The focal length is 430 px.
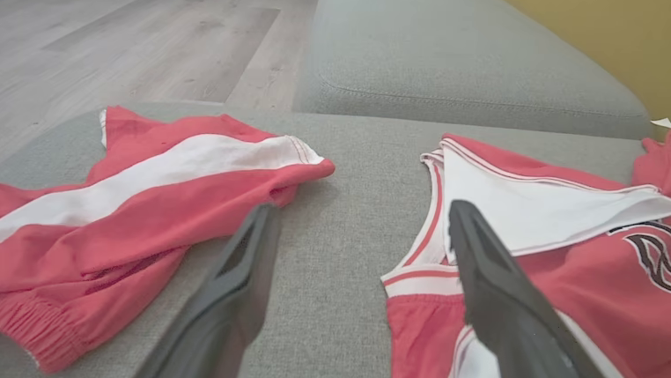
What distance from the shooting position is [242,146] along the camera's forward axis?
285 mm

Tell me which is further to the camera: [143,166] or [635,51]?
[635,51]

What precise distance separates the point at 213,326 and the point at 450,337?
0.159 meters

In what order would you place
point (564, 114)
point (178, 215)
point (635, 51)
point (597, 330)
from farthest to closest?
point (635, 51) > point (564, 114) > point (178, 215) > point (597, 330)

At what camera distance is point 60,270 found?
20.8 cm

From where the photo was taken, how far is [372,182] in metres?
0.324

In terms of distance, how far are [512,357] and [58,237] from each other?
0.748ft

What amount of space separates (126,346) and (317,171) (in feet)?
0.495

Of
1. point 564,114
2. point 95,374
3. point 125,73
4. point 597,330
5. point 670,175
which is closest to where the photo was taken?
point 597,330

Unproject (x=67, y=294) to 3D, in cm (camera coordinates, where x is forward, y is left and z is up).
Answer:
(20.1, 12.2, -4.8)

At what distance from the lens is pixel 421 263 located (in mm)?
248

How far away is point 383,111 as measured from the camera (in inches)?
23.40

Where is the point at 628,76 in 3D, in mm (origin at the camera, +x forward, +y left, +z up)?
(746, -538, 207)

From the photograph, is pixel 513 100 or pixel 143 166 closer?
pixel 143 166

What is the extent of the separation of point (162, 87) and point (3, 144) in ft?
1.490

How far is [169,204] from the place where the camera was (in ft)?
0.800

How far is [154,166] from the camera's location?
26.4 cm

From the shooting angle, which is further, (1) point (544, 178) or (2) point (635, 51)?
(2) point (635, 51)

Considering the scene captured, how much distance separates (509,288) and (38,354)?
0.635 ft

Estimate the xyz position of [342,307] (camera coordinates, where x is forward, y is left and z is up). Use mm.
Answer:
(229, -4, -62)

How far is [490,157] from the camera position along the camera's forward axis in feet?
1.113

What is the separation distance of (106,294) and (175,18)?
2049 millimetres

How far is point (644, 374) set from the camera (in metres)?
0.183
